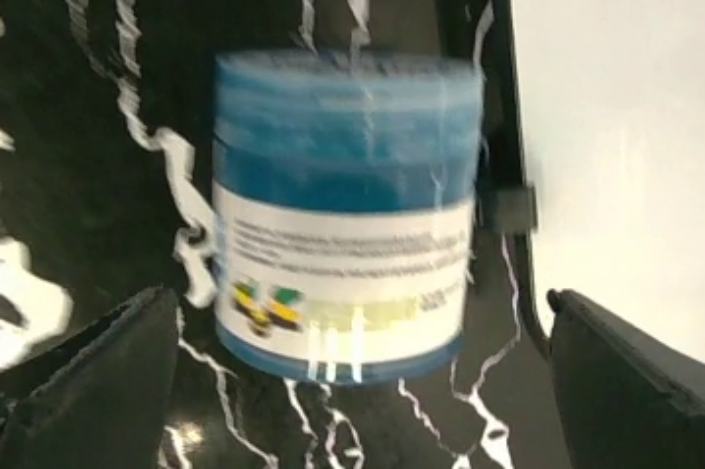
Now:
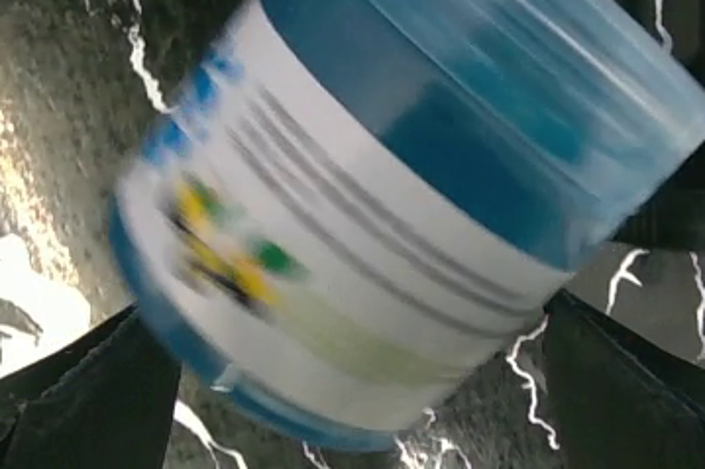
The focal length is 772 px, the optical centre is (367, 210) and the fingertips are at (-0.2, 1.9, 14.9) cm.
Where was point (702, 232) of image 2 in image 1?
[510, 216]
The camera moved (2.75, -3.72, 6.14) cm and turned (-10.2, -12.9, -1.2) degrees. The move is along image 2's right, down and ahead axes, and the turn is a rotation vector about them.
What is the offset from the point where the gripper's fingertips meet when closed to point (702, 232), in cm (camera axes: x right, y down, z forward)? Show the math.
In image 1: (510, 216)
Lens distortion: small
Without the rotation = (510, 216) rotated by (10.2, 12.9, 1.2) degrees = (706, 77)
Parallax in y = 77 − 232 = -155 px
Pixels from centre = 77 − 210 = -133 px
Depth = (focal length × move down − pixels from centre × move ahead) ÷ parallax = (772 × (-3.72) − (-133) × 6.14) ÷ (-155) = (-2871.84 − (-816.62)) ÷ (-155) = -2055.22 ÷ (-155) = 13.3 cm
Right of the camera = (x − centre x) × depth ÷ focal length = (702 − 367) × 13.3 ÷ 772 = 5.8 cm
Down from the camera = (y − centre y) × depth ÷ focal length = (232 − 210) × 13.3 ÷ 772 = 0.4 cm
Offset = (right, down, depth) − fingertips = (5.8, 0.4, 13.3) − (-0.2, 1.9, 14.9) = (6.0, -1.5, -1.6) cm
Between the fingers? no
